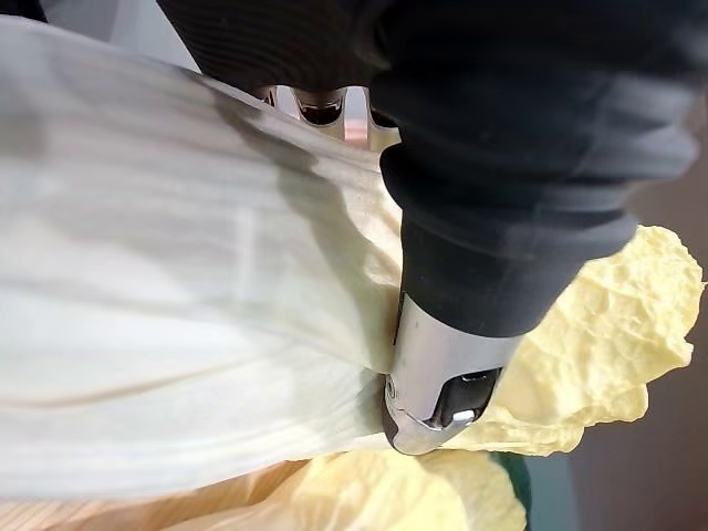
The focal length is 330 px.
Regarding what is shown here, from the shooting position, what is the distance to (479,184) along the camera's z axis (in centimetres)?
6.2

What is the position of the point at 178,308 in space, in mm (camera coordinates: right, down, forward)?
(-61, 11, 111)

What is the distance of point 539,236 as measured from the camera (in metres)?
0.06

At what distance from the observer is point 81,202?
4.24 inches

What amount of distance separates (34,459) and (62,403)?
0.02 meters

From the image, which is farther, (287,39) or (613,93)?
(287,39)

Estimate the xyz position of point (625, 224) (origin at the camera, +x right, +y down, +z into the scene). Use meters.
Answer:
(0.050, -0.010, 0.063)

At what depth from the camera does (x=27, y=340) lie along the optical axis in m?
0.10

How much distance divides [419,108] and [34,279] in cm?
12.2

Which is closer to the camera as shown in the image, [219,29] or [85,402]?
[219,29]

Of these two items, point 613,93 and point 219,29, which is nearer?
point 613,93

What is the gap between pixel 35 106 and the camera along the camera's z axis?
104 millimetres

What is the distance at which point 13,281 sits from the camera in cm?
10.0

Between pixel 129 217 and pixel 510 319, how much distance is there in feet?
0.40

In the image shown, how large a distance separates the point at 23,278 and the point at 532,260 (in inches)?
5.55

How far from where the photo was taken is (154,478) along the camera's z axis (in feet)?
0.39

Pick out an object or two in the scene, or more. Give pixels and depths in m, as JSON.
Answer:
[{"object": "cabbage", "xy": [167, 278], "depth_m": 0.112}]

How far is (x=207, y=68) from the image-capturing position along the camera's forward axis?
10.0 cm
